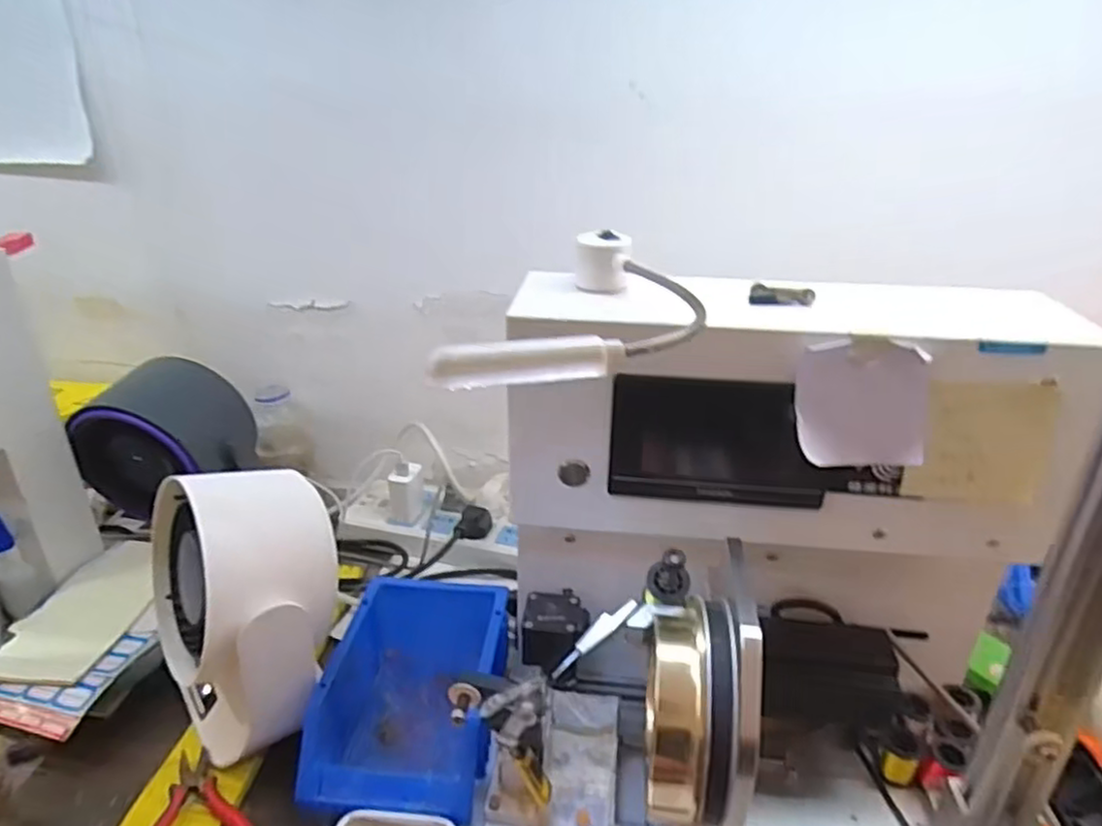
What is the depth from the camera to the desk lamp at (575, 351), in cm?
37.5
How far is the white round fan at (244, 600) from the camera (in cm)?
55.1
